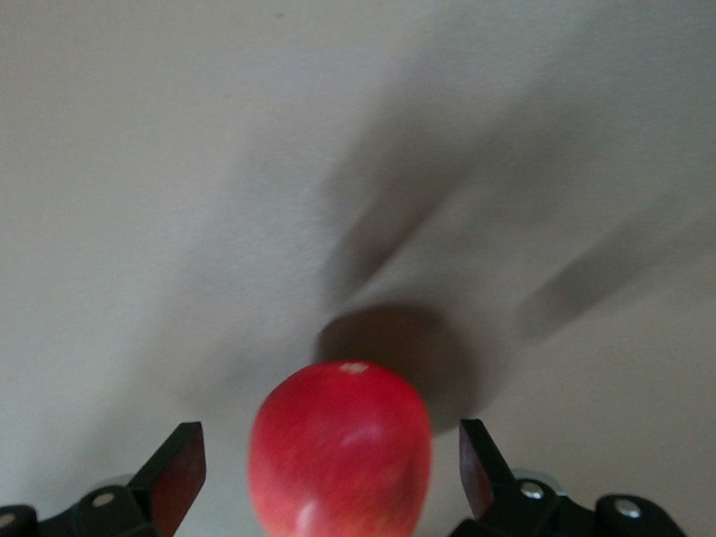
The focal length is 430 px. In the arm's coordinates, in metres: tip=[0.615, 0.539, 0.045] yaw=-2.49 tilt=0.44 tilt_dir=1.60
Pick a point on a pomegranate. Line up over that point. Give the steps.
Pomegranate: pixel (341, 449)
Spot straight below the gripper: (332, 427)
Offset right in the image: about 0.012 m
Offset up in the image: about 0.019 m, after correcting for the viewing angle (in raw pixels, the point is below the landing spot)
Image right, in the arm's axes = (cos(yaw), sin(yaw)) = (cos(-2.49), sin(-2.49)) = (-0.795, -0.606)
Image up, in the arm's axes = (-sin(yaw), cos(yaw)) = (0.606, -0.795)
Move = offset right * image right + offset up * image up = 0.012 * (-0.795, -0.606) + 0.019 * (0.606, -0.795) = (0.002, -0.022) m
New position = tip + move = (0.615, 0.539) + (0.002, -0.022) = (0.617, 0.517) m
Length of the move = sqrt(0.002^2 + (-0.022)^2) = 0.022 m
Lined up already (within 0.02 m)? 0.022 >= 0.02, so no
